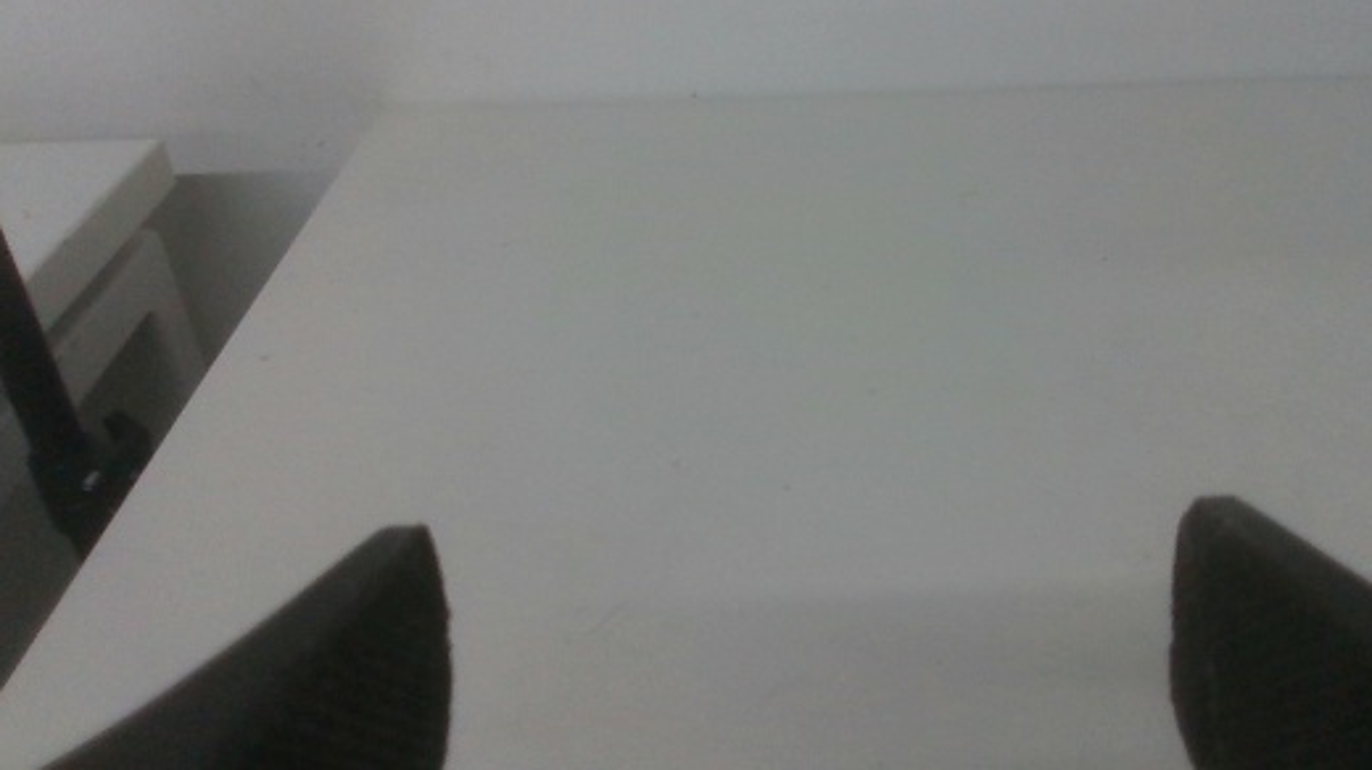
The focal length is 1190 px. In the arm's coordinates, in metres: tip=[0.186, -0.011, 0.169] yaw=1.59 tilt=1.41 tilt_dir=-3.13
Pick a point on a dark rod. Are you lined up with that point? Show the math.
Dark rod: at (11, 336)
Going straight down, the gripper lands: below the image
Error right in the image ≈ -0.263 m
Error up in the image ≈ 0.258 m
Image right, in the arm's axes = (cos(yaw), sin(yaw)) = (cos(1.59), sin(1.59)) = (-0.019, 1.000)
Image up, in the arm's axes = (-sin(yaw), cos(yaw)) = (-1.000, -0.019)
Move = error right × image right + error up × image up = -0.263 × (-0.019, 1.000) + 0.258 × (-1.000, -0.019) = (-0.253, -0.268) m
Target = tip + move = (0.186, -0.011) + (-0.253, -0.268) = (-0.067, -0.279) m
Distance to move = √((-0.253)² + (-0.268)²) = 0.369 m
Lined up (within 0.02 m)? 0.369 ≥ 0.02, so no
